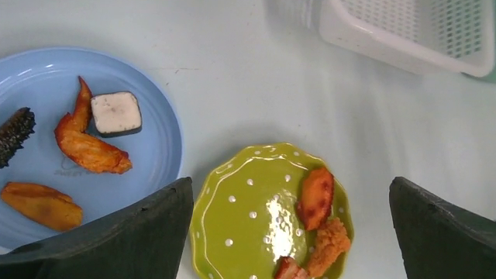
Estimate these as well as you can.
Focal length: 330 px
Relative to the gripper, is the green plate located at (247, 232) on the left? (yes/no)
yes
Tell me how much farther the gripper must advance to line up with the green plate located at (247, 232). Roughly is fine.
85 mm
how far ahead of the gripper tips is the blue plate located at (30, 79) along its axis
Roughly is fine.
172 mm
Looking down from my wrist, is the blue plate located at (30, 79) off to my left? (yes/no)
yes
